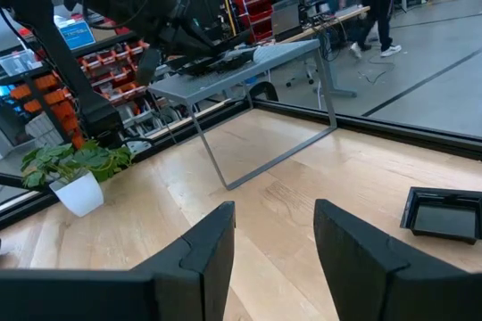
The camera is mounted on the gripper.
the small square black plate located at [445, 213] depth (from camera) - 10.5 inches
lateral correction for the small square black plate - right
